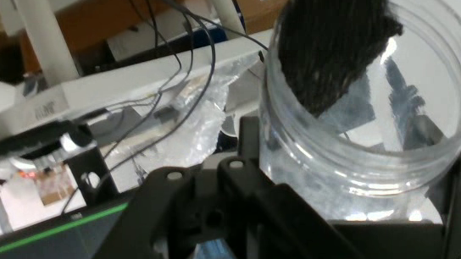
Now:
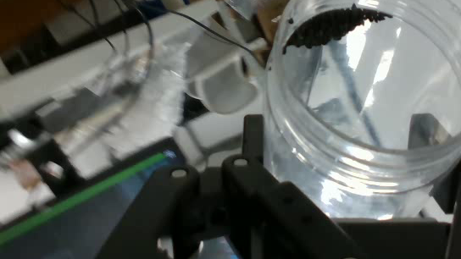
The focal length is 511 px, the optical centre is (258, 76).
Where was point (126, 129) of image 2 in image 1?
[161, 154]
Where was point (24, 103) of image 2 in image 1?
[91, 105]
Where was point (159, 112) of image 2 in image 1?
[196, 141]
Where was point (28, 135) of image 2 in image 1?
[76, 141]
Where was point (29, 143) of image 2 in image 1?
[75, 149]
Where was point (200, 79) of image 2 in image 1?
[238, 115]
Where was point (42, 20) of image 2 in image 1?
[104, 35]
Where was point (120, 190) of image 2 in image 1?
hidden
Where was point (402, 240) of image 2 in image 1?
on the gripper
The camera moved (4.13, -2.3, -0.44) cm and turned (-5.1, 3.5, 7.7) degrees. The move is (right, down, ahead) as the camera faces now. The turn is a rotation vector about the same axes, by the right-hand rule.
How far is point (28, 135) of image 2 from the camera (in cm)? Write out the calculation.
Same point in image 1: (76, 141)
Lens distortion: small
With the camera's turn undone = (76, 141) rotated by (5.1, -3.5, -7.7) degrees = (50, 122)
Parallax in x = 50 - 28 = 22 px
Pixels from centre = 50 - 258 = -208 px
Depth = (focal length · move right - pixels from centre · move ahead) / parallax = (511 · 4.13 - (-208) · (-0.44)) / 22 = (2110.43 - 91.52) / 22 = 2018.91 / 22 = 91.8 cm
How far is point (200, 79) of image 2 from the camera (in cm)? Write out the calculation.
Same point in image 1: (238, 115)
Lens distortion: small
With the camera's turn undone = (238, 115) rotated by (5.1, -3.5, -7.7) degrees = (209, 74)
Parallax in x = 209 - 200 = 9 px, too small to triangulate
Depth ≈ 237.2 cm
